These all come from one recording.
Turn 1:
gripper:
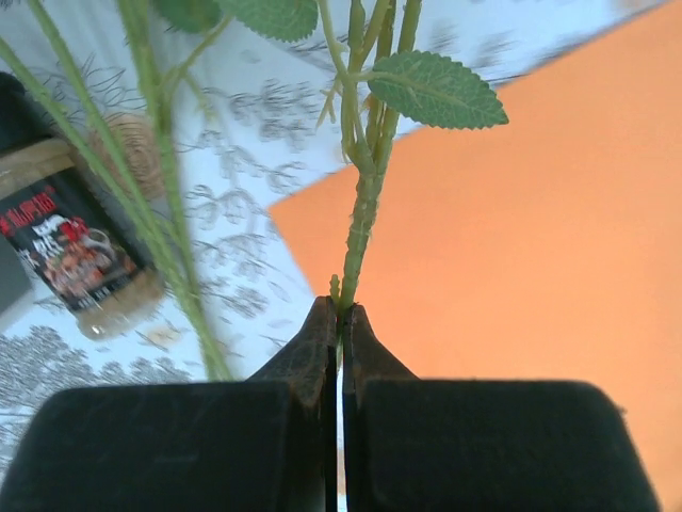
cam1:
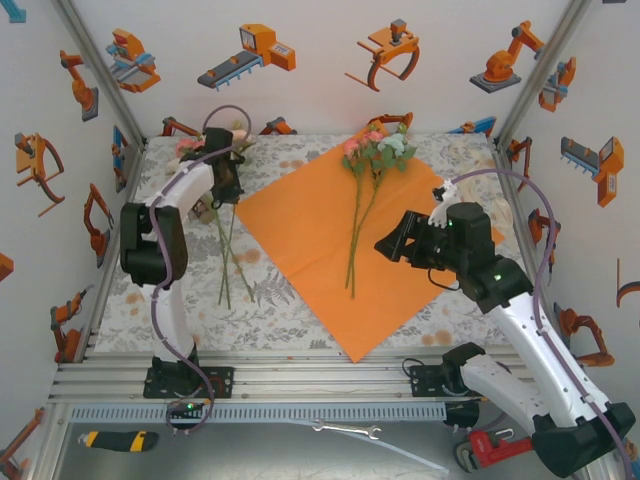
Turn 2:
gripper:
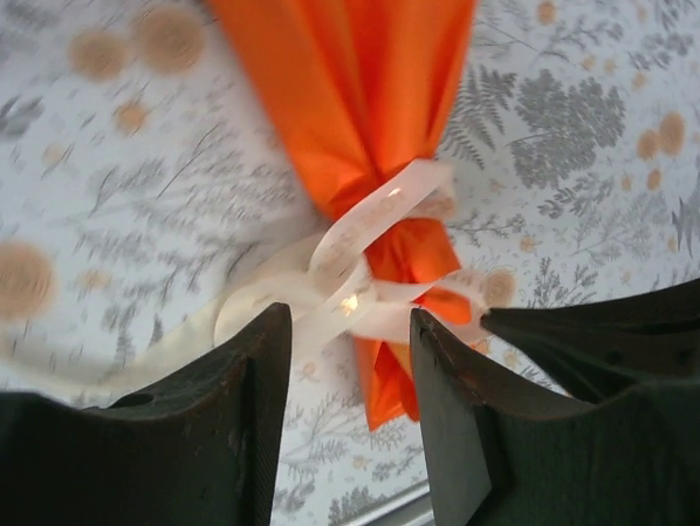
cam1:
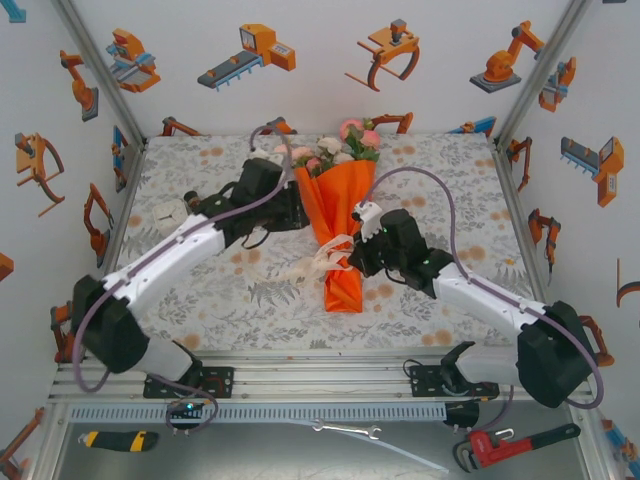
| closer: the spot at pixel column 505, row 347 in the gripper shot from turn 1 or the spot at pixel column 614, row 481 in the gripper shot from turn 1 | The spot at pixel column 614, row 481 in the gripper shot from turn 1 |
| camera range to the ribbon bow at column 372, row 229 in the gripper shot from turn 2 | 286mm |
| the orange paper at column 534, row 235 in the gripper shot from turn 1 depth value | 220mm |
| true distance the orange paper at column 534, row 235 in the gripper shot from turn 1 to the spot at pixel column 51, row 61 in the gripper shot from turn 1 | 238mm |
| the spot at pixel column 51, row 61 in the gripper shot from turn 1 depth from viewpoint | 170mm |
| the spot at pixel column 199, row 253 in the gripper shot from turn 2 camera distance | 306mm |
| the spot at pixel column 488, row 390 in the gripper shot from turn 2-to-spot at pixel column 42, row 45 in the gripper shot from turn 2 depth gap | 176mm |
